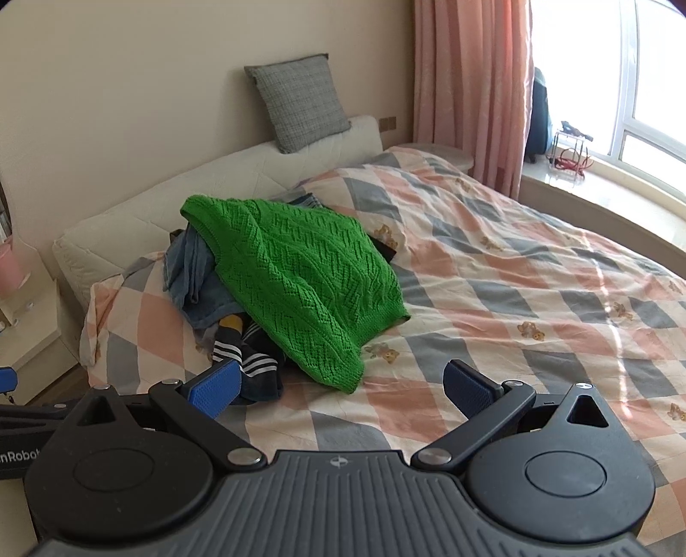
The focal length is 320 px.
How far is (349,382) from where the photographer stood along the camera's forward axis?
0.577 m

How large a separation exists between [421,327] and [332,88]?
111.9 cm

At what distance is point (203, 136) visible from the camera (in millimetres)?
1024

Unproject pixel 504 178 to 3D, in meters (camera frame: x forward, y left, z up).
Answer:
(1.598, -0.935, 0.657)

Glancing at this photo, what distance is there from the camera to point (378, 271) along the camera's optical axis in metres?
0.704

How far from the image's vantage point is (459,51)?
135.4 cm

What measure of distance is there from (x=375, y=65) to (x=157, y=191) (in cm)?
134.1

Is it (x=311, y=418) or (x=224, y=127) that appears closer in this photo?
(x=311, y=418)

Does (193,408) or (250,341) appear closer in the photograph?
(193,408)

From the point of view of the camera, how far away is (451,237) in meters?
0.936

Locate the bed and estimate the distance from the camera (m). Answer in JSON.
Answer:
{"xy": [536, 300], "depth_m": 0.714}

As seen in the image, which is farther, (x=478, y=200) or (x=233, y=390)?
(x=478, y=200)

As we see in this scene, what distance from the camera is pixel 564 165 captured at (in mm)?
1653

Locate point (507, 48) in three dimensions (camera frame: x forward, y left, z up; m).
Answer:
(1.131, -0.857, 1.261)

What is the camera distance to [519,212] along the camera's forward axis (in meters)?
1.033

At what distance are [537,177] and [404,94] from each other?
967 millimetres

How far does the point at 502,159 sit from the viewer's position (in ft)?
5.072

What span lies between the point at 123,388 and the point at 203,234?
1.266ft
